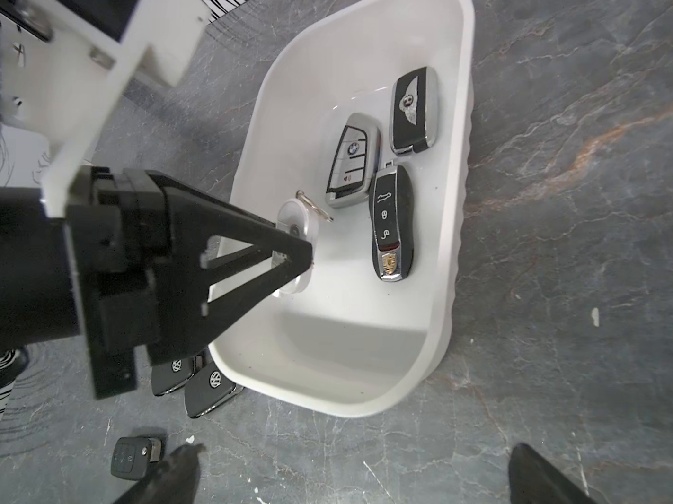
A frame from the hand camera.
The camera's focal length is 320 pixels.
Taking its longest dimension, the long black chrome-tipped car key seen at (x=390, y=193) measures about 3.3 in.
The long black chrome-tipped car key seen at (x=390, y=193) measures 1.1 in across.
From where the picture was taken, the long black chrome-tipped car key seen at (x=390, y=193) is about 8.6 in away.
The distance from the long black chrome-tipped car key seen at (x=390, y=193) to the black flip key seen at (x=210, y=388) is 8.2 in.
